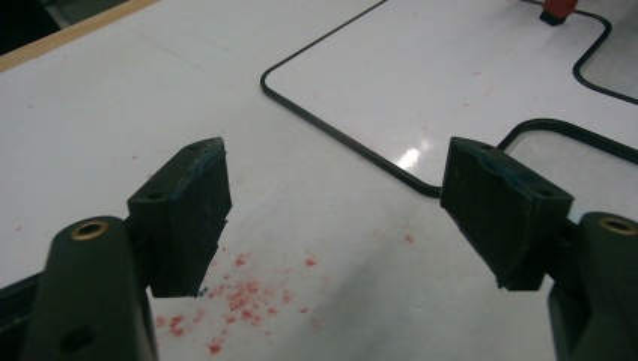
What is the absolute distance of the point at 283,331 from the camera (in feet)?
0.424

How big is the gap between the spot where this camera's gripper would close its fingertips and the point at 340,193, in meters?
0.061

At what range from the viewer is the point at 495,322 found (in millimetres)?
123

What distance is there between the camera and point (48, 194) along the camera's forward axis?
19.0 centimetres

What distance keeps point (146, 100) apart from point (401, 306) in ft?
0.731

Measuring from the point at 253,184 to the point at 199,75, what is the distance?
4.93 inches

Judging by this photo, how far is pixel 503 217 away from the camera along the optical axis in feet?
0.266

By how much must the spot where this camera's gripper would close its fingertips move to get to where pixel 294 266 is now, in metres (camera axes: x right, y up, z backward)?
(-0.016, -0.043, -0.038)

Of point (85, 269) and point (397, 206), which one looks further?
point (397, 206)

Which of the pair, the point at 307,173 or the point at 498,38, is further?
the point at 498,38

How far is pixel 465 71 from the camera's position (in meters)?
0.212

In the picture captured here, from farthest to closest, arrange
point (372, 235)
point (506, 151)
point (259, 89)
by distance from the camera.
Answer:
point (259, 89) > point (506, 151) > point (372, 235)

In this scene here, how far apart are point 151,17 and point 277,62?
0.588ft

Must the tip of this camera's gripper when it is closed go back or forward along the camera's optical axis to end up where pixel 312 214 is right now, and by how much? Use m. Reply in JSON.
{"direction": "forward", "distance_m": 0.054}

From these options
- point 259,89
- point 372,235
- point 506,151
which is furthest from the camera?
point 259,89

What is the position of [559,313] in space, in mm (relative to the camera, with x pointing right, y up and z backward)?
(49, -27, -66)

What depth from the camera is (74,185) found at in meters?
0.192

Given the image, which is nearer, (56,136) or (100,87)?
(56,136)

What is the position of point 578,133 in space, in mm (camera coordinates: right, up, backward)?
(135, 25, -169)

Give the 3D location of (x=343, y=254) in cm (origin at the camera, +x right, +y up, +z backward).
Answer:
(1.1, -3.3, -14.7)

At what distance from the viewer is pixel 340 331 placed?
0.127 m

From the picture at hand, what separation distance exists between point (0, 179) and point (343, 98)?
221 millimetres

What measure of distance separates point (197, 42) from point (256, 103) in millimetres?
113

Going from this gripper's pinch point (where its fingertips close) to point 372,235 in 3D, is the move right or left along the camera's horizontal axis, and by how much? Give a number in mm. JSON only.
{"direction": "right", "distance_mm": 20}

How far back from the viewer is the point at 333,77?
22.5 cm

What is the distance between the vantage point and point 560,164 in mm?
163

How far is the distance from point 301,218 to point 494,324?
0.091m
